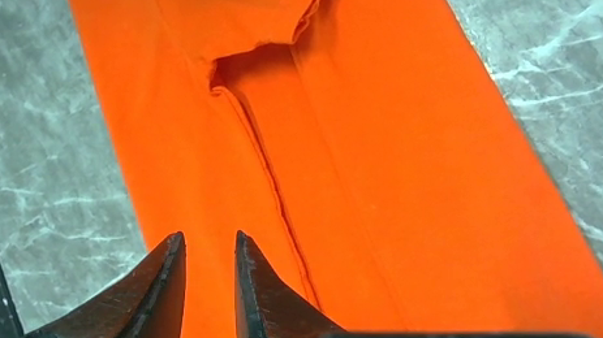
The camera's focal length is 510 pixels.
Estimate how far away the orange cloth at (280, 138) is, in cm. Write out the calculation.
True span ≈ 23.4 cm
Endpoints: (129, 192), (483, 68)
Span in the image = √((483 - 129)² + (192 - 68)²) = 375 px
Depth = focal length × true span / span in the image = 510 × 23.4 / 375 = 31.8 cm
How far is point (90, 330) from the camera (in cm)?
8.0
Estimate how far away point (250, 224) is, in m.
0.320
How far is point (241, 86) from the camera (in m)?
0.321
